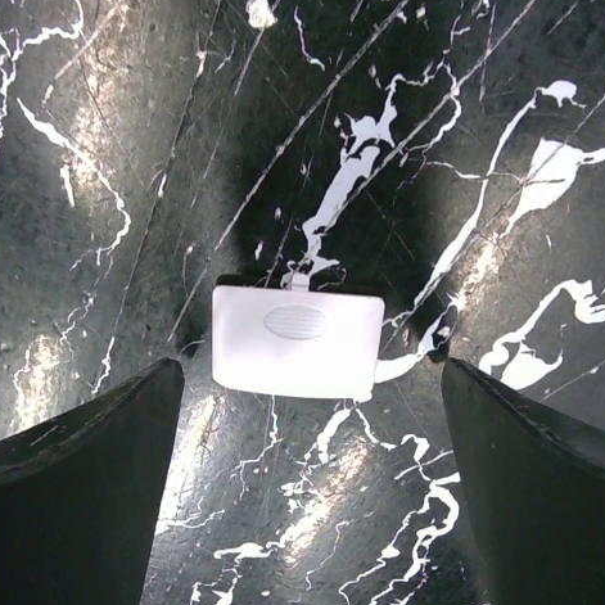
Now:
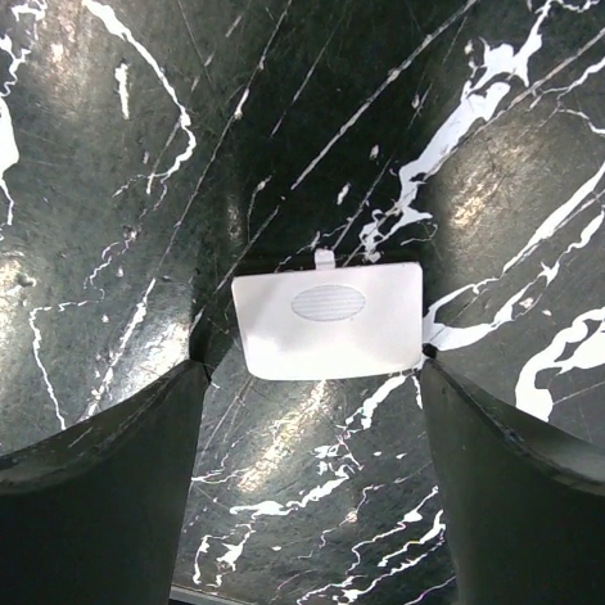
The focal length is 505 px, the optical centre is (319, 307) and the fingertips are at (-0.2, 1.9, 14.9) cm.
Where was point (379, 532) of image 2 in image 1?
[361, 570]
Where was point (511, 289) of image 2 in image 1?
[427, 320]
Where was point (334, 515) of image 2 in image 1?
[314, 554]
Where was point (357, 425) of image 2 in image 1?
[316, 461]
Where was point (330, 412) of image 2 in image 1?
[288, 450]
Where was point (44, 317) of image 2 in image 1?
[25, 378]
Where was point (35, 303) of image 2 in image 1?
[16, 366]
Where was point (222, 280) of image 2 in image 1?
[171, 333]
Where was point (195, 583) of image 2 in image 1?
out of view
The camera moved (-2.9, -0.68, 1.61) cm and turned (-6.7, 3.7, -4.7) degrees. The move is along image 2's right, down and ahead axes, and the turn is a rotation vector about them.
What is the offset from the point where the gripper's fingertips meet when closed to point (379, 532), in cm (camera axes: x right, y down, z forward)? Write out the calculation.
Same point in image 1: (361, 570)
Lens distortion: small
Corrected for the turn = (361, 570) rotated by (6.7, -3.7, 4.7) degrees = (309, 500)
Disparity in x = 309 - 379 = -70 px
Pixels from centre = 309 - 319 = -10 px
Depth = (focal length * move right - pixels from centre * move ahead) / disparity = (505 * (-2.9) - (-10) * 1.61) / (-70) = (-1464.5 - (-16.1)) / (-70) = -1448.4 / (-70) = 20.7 cm
Right of the camera = (x - centre x) * depth / focal length = (379 - 319) * 20.7 / 505 = 2.5 cm
Down from the camera = (y - centre y) * depth / focal length = (532 - 307) * 20.7 / 505 = 9.2 cm
Offset = (right, down, depth) - fingertips = (2.5, 9.2, 20.7) - (-0.2, 1.9, 14.9) = (2.7, 7.3, 5.8) cm
Between the fingers? no
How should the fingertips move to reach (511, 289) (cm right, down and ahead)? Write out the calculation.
Same point in image 1: (427, 320)
Lens distortion: small
Corrected for the turn = (427, 320) rotated by (6.7, -3.7, 4.7) degrees = (395, 268)
Disparity in x = 395 - 511 = -116 px
Pixels from centre = 395 - 319 = 76 px
Depth = (focal length * move right - pixels from centre * move ahead) / disparity = (505 * (-2.9) - 76 * 1.61) / (-116) = (-1464.5 - 122.36) / (-116) = -1586.86 / (-116) = 13.7 cm
Right of the camera = (x - centre x) * depth / focal length = (511 - 319) * 13.7 / 505 = 5.2 cm
Down from the camera = (y - centre y) * depth / focal length = (289 - 307) * 13.7 / 505 = -0.5 cm
Offset = (right, down, depth) - fingertips = (5.2, -0.5, 13.7) - (-0.2, 1.9, 14.9) = (5.4, -2.4, -1.2) cm
Between the fingers? no
